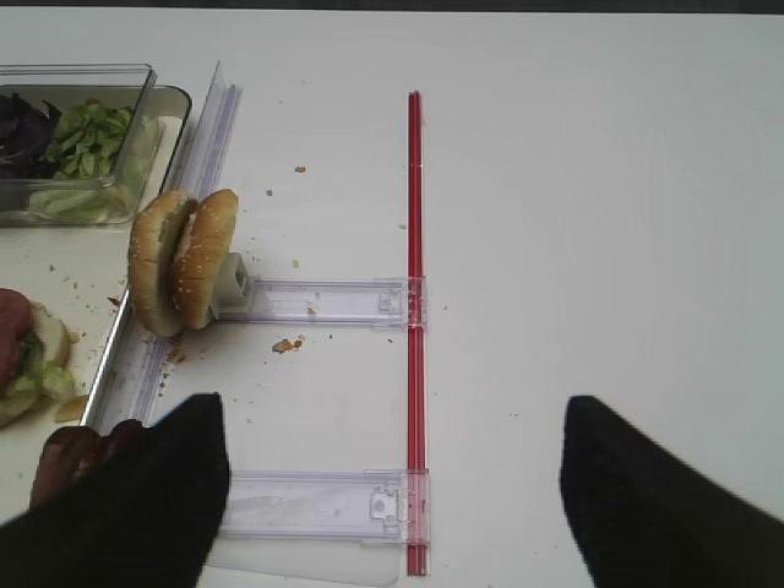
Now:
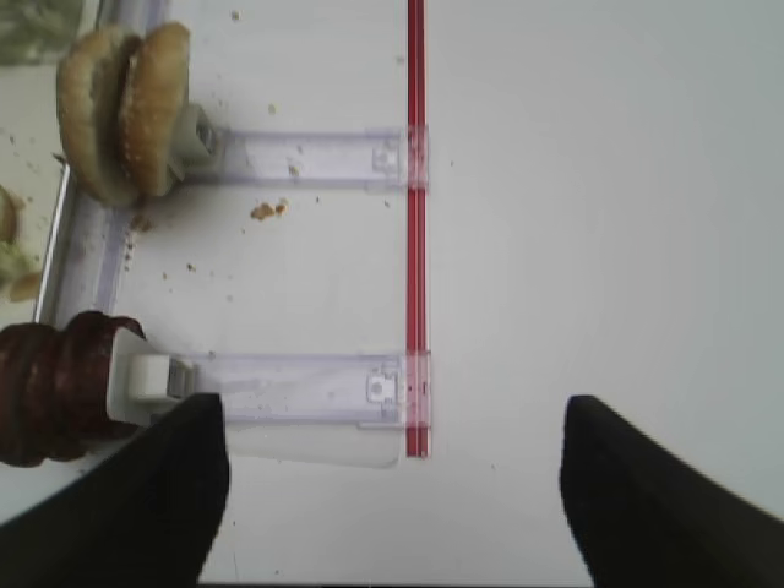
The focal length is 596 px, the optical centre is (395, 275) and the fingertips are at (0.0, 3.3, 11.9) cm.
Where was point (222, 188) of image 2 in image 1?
[249, 326]
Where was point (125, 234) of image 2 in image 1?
[162, 365]
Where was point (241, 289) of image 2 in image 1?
[260, 414]
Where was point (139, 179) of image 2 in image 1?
[185, 311]
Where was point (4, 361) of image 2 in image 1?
[59, 452]
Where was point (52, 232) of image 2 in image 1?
[104, 352]
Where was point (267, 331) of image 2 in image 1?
[281, 451]
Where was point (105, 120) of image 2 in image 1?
[165, 262]
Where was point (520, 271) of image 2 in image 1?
[508, 399]
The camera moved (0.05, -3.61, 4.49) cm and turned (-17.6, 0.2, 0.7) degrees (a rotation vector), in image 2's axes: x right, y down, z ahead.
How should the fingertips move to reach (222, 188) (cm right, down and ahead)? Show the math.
Match in image 1: (249, 326)
Lens distortion: small
Corrected for the turn = (249, 326) rotated by (17.6, -0.2, -0.7) degrees = (243, 142)
Parallax in y = 142 − 188 = -46 px
Pixels from centre = 142 − 275 = -133 px
Depth = (focal length × move down − pixels from centre × move ahead) / parallax = (596 × (-3.61) − (-133) × 4.49) / (-46) = (-2151.56 − (-597.17)) / (-46) = -1554.39 / (-46) = 33.8 cm
Right of the camera = (x − centre x) × depth / focal length = (222 − 395) × 33.8 / 596 = -9.8 cm
Down from the camera = (y − centre y) × depth / focal length = (188 − 275) × 33.8 / 596 = -4.9 cm
From the fingertips = (right, down, depth) − fingertips = (-9.8, -4.9, 33.8) − (0.0, 3.3, 11.9) = (-9.8, -8.2, 21.9) cm
Would the fingertips close on that exact spot? no
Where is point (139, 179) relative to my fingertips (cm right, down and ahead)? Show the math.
Match in image 1: (185, 311)
Lens distortion: small
Corrected for the turn = (185, 311) rotated by (17.6, -0.2, -0.7) degrees = (176, 127)
Parallax in y = 127 − 179 = -52 px
Pixels from centre = 127 − 275 = -148 px
Depth = (focal length × move down − pixels from centre × move ahead) / parallax = (596 × (-3.61) − (-148) × 4.49) / (-52) = (-2151.56 − (-664.52)) / (-52) = -1487.04 / (-52) = 28.6 cm
Right of the camera ≈ -12.1 cm
Down from the camera ≈ -4.5 cm
From the fingertips = (right, down, depth) − fingertips = (-12.1, -4.5, 28.6) − (0.0, 3.3, 11.9) = (-12.1, -7.8, 16.7) cm
Would the fingertips close on that exact spot? no
